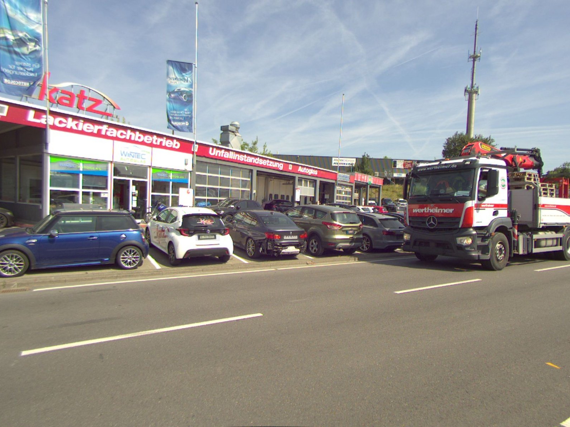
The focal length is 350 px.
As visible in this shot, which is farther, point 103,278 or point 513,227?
point 513,227

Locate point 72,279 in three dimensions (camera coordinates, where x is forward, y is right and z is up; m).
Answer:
(7.31, -4.54, -1.35)

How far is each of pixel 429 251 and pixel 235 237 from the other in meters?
6.83

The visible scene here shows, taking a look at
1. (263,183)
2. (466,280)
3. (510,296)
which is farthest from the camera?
(263,183)

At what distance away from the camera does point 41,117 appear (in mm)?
13448

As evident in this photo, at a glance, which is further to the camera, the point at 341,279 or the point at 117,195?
the point at 117,195

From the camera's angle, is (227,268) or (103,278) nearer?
(103,278)

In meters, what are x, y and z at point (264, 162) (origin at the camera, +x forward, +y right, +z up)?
(25.75, -1.55, 3.64)

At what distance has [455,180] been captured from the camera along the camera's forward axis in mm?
12242

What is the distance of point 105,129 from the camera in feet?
51.2

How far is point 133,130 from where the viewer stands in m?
16.8

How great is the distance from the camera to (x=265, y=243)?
10.6 metres

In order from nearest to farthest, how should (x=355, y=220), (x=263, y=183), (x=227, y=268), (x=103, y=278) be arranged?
(x=103, y=278)
(x=227, y=268)
(x=355, y=220)
(x=263, y=183)

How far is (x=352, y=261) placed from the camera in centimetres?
1101

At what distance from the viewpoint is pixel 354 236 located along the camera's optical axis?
481 inches

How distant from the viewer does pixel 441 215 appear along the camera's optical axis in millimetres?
11057

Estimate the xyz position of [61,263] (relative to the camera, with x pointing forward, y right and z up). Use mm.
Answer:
(8130, -5325, -1152)

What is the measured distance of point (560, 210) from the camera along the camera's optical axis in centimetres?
1256

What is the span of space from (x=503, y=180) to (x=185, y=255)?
9005 millimetres

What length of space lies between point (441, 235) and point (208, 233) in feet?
23.2

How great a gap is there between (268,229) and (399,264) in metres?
3.96

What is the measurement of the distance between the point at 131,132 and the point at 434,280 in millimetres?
14782

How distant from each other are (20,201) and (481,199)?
18.0 m
